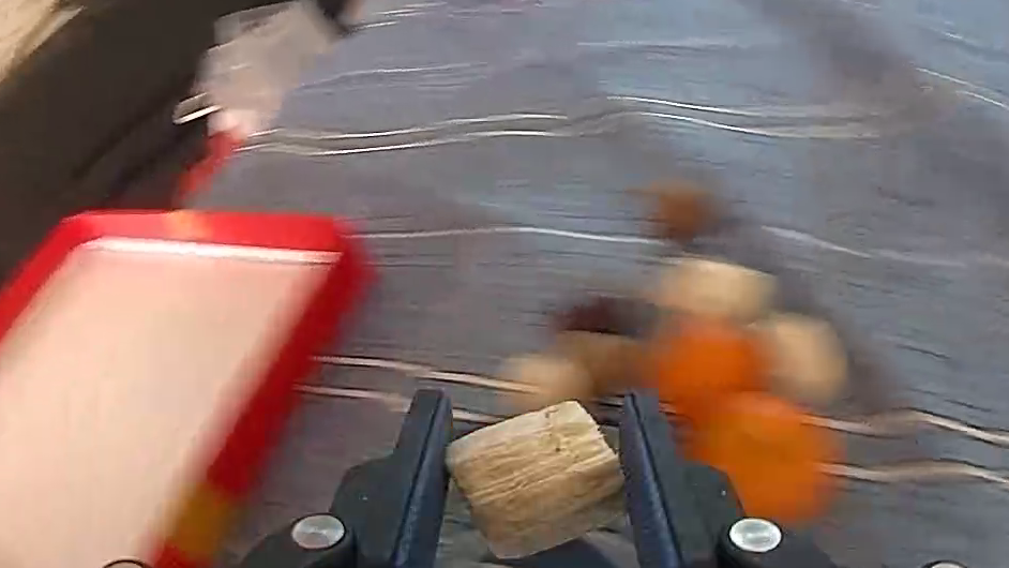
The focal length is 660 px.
If the arm must stay on the far side of the pale fruit chunk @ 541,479 from the orange @ 762,441, which side of the pale fruit chunk should it be on, left or right?

Left

On which side should I place a label so it sits over the orange @ 762,441, right or left?

Right

